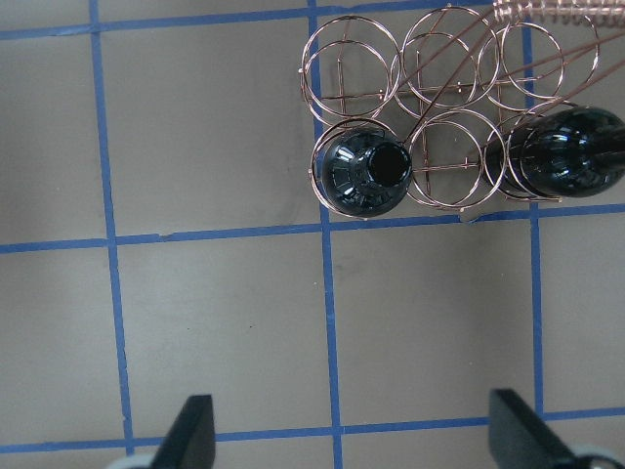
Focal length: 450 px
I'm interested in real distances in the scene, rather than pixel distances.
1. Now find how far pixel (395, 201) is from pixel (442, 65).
23.6 cm
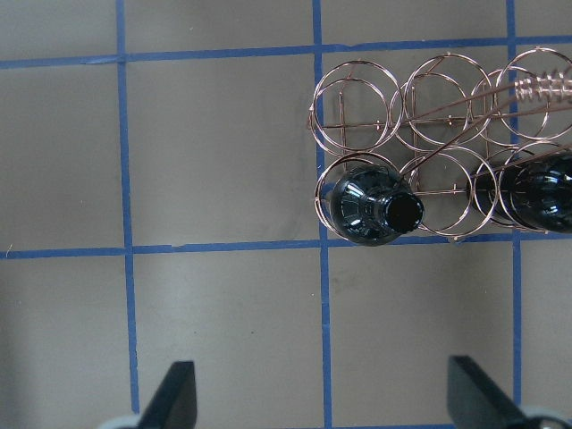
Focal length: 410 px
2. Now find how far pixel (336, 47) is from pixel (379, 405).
44.8 cm
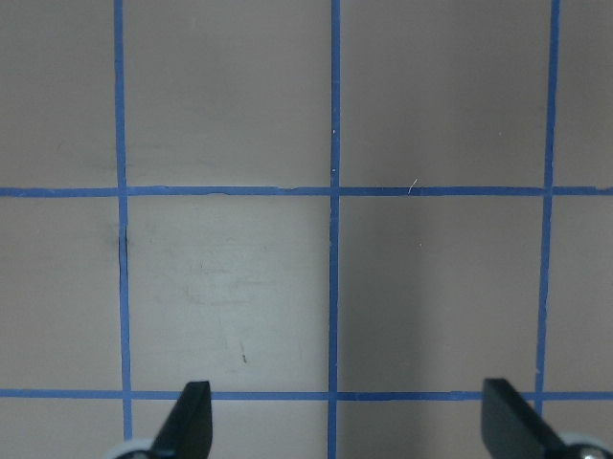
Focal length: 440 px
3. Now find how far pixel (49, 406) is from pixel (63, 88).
37.0 cm
